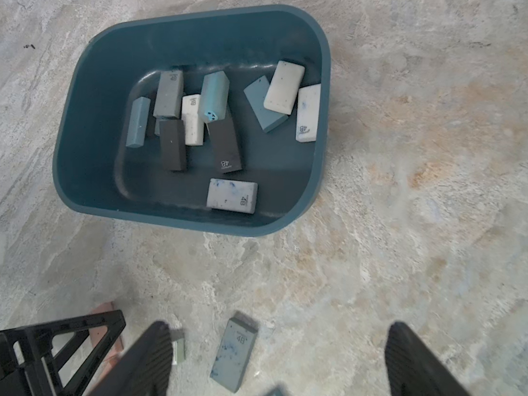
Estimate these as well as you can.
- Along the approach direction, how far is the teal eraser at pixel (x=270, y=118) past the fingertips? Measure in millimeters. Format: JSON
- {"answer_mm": 208}
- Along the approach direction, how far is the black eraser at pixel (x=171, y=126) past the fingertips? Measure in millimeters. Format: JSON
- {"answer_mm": 220}
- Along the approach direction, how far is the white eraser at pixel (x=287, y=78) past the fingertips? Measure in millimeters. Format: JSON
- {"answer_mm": 222}
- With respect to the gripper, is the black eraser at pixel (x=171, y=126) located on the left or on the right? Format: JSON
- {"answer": "left"}
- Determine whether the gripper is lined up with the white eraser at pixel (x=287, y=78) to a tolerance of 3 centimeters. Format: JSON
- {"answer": true}
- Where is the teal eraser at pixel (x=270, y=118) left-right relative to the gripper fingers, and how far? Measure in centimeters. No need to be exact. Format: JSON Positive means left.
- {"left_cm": 1}
